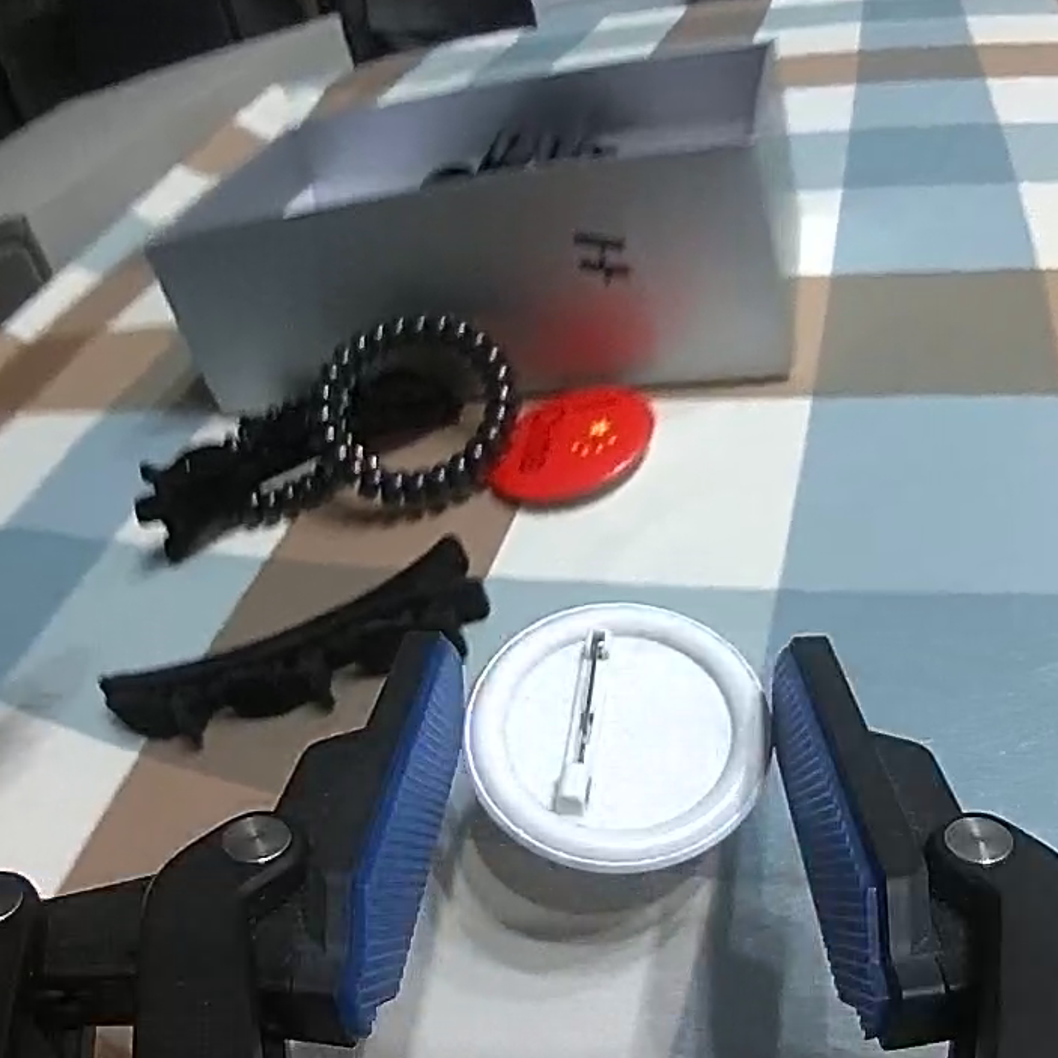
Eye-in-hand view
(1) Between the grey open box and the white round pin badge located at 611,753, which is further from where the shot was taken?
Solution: grey open box
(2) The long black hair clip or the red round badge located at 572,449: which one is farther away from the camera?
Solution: red round badge
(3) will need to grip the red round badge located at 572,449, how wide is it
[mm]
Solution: 40
